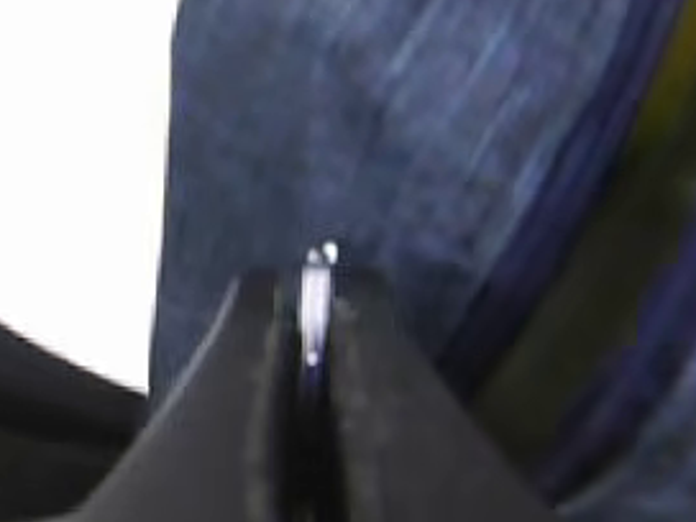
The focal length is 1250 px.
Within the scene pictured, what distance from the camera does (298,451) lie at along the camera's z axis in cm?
10.8

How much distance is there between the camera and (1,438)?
186mm

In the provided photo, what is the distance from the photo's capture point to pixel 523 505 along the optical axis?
83mm

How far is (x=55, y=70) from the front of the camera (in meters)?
0.401

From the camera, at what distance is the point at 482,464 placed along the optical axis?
0.087 meters

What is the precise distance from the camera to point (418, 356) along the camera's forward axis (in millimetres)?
101

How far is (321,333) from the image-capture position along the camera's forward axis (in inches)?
4.16
